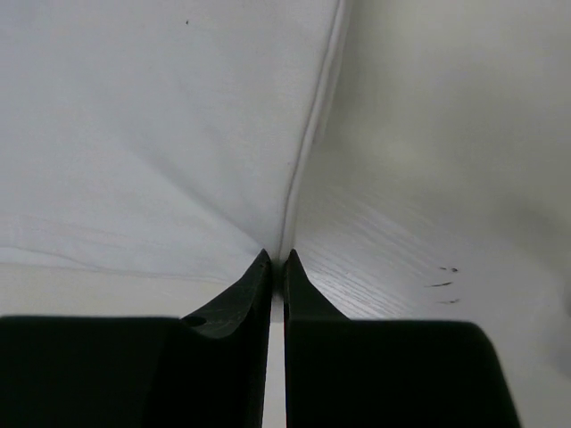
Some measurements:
1. Find the real distance, not the image one, between the spot at pixel 512,135 and the spot at pixel 127,54. Measure in meters. Number only.
0.202
2. Quick one: depth of the spot at pixel 525,13 in meters? Number only.
0.159
3. Calculate the distance from the spot at pixel 525,13 to the spot at pixel 310,47. Measure in meters. Number only.
0.100
